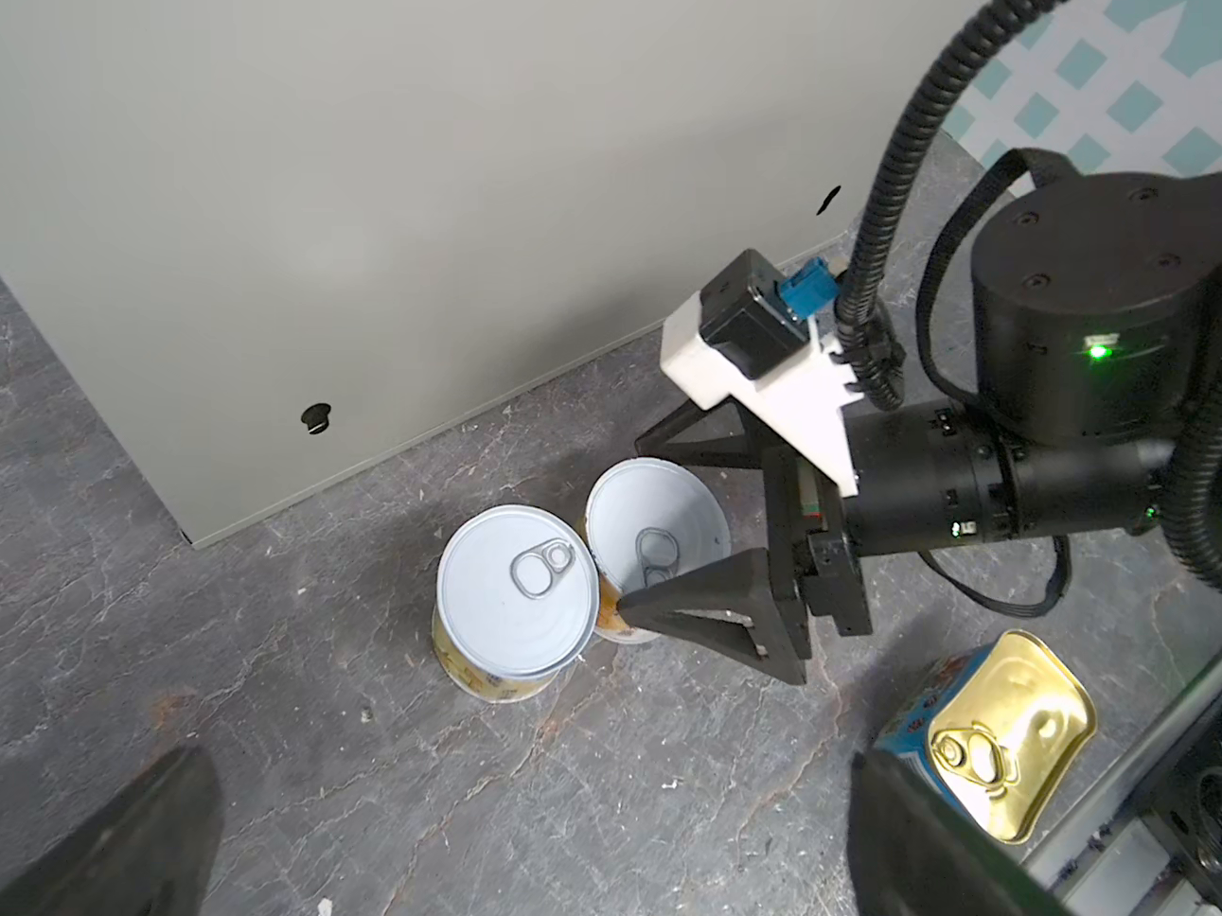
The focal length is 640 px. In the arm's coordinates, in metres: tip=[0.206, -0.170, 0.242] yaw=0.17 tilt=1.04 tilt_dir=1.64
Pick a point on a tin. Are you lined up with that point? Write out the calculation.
Tin: pixel (997, 727)
Where the gripper would land if lowered straight down: (436, 835)
Error right in the picture ≈ 0.264 m
Error up in the picture ≈ 0.038 m
Picture right, in the arm's axes = (cos(yaw), sin(yaw)) = (cos(0.17), sin(0.17)) = (0.986, 0.169)
Picture up, in the arm's axes = (-sin(yaw), cos(yaw)) = (-0.169, 0.986)
Move = error right × picture right + error up × picture up = 0.264 × (0.986, 0.169) + 0.038 × (-0.169, 0.986) = (0.254, 0.082) m
New position = tip + move = (0.206, -0.170) + (0.254, 0.082) = (0.460, -0.088) m
Length of the move = √(0.254² + 0.082²) = 0.267 m
Lined up (within 0.02 m)? 0.267 ≥ 0.02, so no
